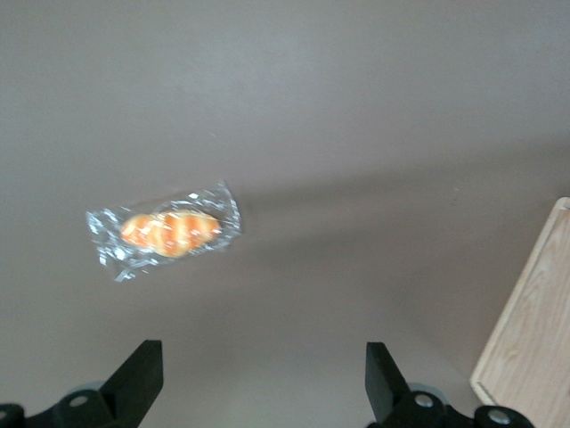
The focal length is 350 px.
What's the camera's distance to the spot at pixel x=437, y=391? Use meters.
0.585
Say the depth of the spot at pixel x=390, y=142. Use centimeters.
47.0
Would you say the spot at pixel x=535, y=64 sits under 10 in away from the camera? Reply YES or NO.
NO
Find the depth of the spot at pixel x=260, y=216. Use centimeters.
49.0
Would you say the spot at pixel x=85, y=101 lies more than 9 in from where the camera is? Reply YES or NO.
YES
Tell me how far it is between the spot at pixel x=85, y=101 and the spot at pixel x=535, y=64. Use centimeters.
58.6
